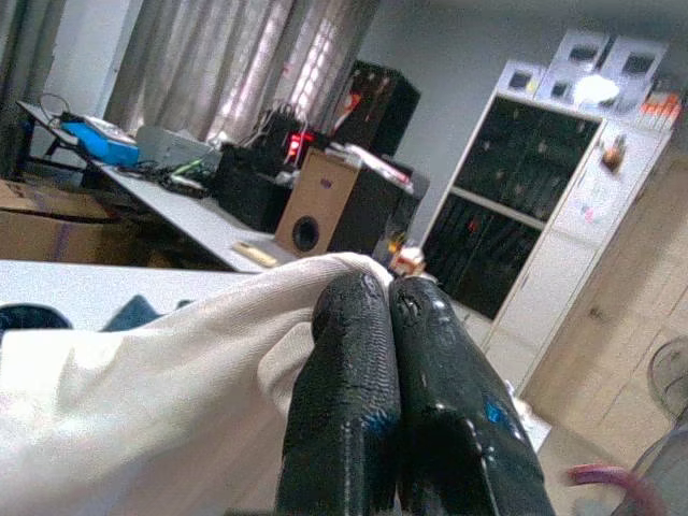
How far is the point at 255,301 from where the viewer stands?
4.22 inches

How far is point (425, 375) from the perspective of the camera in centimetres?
6.5

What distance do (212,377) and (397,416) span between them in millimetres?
61

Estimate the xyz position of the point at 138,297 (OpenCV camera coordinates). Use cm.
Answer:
(-32.3, 6.0, 67.5)

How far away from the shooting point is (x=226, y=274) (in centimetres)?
100.7

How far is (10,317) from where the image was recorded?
41.0 centimetres

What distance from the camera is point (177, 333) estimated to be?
0.119 meters

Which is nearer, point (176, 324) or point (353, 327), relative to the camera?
point (353, 327)

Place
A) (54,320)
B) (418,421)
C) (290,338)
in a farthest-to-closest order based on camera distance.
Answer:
1. (54,320)
2. (290,338)
3. (418,421)

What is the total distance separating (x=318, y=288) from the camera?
0.335ft

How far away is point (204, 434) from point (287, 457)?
0.058 meters

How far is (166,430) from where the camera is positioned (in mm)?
112

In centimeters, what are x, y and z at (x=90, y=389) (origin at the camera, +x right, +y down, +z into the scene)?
(-8.0, 4.1, 13.5)

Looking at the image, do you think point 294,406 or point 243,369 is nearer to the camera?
point 294,406

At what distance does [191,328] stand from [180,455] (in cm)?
3.2

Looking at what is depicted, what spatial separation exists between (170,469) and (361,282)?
2.95 inches

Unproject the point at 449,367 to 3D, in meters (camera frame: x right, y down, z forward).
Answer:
(0.015, 0.016, 0.065)

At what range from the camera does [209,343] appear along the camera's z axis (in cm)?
11.2

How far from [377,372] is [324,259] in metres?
0.044

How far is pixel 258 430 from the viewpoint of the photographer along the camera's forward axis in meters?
0.108

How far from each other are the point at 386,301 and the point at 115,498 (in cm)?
9.8

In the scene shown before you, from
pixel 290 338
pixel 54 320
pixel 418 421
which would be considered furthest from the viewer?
pixel 54 320
